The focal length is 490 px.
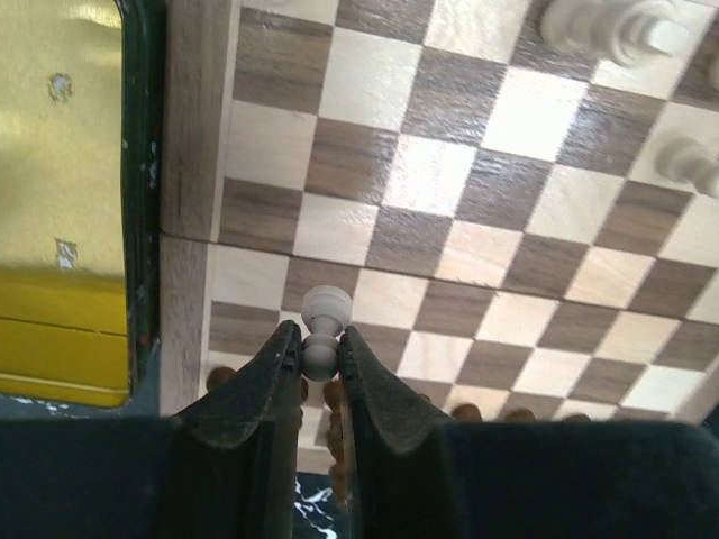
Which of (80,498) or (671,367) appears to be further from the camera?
(671,367)

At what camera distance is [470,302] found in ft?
0.726

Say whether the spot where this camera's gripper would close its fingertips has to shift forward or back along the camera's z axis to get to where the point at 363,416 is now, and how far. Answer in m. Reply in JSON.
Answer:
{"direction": "back", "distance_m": 0.071}

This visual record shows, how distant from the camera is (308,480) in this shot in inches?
12.67

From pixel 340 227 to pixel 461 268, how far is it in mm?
55

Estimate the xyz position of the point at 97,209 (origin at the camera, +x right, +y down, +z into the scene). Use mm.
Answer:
(-117, -27, 209)

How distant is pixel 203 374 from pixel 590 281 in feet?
0.606

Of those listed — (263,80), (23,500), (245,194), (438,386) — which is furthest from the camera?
(438,386)

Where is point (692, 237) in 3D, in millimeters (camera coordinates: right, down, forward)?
(139, -13, 211)

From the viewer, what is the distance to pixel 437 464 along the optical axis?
3.6cm

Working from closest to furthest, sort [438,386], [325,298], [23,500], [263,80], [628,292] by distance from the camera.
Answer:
[23,500] → [325,298] → [263,80] → [628,292] → [438,386]

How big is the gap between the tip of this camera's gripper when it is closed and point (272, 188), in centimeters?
6.7

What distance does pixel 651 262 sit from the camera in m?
0.216

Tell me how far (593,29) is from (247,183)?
0.122 metres

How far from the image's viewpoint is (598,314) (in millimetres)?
229

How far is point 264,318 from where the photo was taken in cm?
21.9

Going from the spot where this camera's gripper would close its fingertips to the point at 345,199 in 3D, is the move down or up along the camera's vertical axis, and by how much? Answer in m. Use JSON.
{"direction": "up", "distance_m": 0.047}

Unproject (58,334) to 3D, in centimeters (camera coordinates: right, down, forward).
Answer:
(-15.0, 3.2, 23.2)

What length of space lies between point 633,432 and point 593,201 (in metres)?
0.185

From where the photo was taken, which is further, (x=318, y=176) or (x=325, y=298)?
(x=318, y=176)

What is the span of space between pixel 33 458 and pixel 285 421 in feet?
0.177

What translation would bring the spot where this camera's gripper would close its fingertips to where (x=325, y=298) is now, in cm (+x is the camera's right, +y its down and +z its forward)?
(0.2, -1.1, -0.6)

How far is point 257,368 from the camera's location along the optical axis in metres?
0.101

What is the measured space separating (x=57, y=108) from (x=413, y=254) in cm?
15.6

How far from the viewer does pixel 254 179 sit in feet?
0.604

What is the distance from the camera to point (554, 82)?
17.4 centimetres

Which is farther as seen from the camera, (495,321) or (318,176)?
(495,321)
